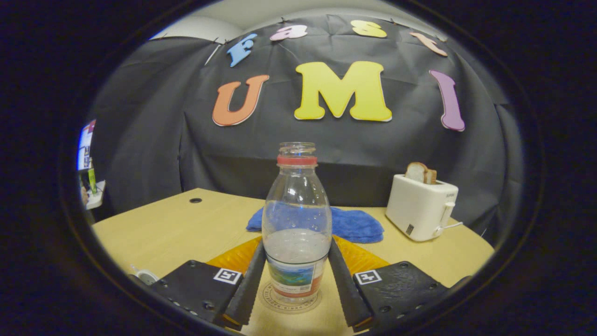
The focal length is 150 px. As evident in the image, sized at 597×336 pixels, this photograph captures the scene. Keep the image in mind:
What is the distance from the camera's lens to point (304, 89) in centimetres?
52.5

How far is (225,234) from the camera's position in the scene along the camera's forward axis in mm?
296

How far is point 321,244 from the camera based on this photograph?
97mm

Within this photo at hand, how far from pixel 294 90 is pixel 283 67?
194mm

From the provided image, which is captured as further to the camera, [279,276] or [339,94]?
[339,94]

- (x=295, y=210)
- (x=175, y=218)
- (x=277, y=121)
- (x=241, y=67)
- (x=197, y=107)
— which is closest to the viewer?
(x=295, y=210)

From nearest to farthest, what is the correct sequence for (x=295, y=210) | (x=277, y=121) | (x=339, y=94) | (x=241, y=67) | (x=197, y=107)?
(x=295, y=210) → (x=339, y=94) → (x=277, y=121) → (x=241, y=67) → (x=197, y=107)

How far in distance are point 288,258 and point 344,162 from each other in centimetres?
45.8

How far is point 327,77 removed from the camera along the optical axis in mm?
487

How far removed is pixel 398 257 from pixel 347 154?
1.305 ft

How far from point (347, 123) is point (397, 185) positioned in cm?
29.1

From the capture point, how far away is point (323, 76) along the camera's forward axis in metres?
0.491

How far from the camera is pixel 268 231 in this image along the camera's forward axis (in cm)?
9.9

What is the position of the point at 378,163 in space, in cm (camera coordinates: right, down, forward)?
(27.2, -3.4, 46.7)

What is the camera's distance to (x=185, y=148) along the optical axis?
2.618 ft

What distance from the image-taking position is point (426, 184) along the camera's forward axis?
27.2 centimetres

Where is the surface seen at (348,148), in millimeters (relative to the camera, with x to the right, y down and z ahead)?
(168, -91, 497)

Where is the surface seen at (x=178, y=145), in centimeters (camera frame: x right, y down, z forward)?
(-87.1, -21.5, 80.2)

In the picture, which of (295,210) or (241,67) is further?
(241,67)

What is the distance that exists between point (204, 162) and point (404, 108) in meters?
1.004

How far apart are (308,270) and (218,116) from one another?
0.868 m

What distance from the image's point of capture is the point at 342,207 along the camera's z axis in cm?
55.4

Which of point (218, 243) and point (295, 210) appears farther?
point (218, 243)
